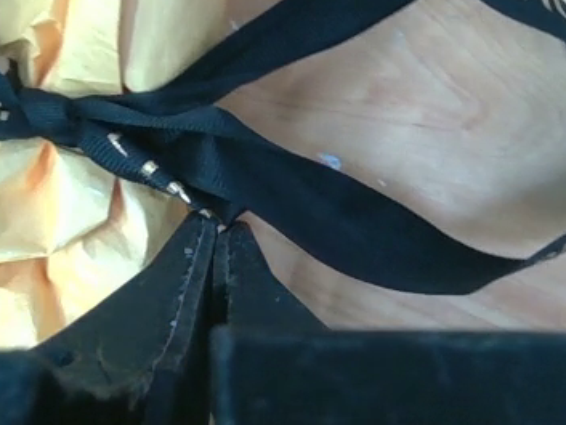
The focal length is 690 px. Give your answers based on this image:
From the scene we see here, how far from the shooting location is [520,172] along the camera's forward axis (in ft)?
0.630

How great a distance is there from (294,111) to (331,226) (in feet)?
0.129

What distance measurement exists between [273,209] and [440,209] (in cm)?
5.6

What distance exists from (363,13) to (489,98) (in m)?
0.042

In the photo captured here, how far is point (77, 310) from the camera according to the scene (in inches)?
6.01

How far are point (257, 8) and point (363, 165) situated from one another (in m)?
0.054

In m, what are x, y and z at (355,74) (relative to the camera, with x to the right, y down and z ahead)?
(0.020, -0.039, 0.191)

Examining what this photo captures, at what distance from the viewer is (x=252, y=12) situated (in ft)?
0.626

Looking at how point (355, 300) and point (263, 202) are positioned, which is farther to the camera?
point (355, 300)

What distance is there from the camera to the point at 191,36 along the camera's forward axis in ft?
0.464

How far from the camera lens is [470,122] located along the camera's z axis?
191 mm

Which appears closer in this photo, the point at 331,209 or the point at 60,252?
the point at 60,252

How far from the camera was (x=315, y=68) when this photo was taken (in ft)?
0.629

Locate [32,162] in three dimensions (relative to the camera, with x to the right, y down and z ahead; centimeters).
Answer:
(-5.3, -1.1, 14.4)

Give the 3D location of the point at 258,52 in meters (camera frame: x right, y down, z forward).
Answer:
(-0.006, -0.037, 0.155)

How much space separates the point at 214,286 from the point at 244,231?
32 mm

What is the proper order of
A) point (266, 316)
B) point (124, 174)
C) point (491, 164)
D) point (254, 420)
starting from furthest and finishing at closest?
point (491, 164), point (124, 174), point (266, 316), point (254, 420)

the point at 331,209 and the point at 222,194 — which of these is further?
the point at 331,209

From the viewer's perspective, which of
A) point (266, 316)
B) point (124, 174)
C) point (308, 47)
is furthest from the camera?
point (308, 47)

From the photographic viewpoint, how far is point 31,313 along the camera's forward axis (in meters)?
0.151

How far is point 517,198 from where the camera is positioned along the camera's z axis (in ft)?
0.633

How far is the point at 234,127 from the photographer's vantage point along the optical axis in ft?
0.495
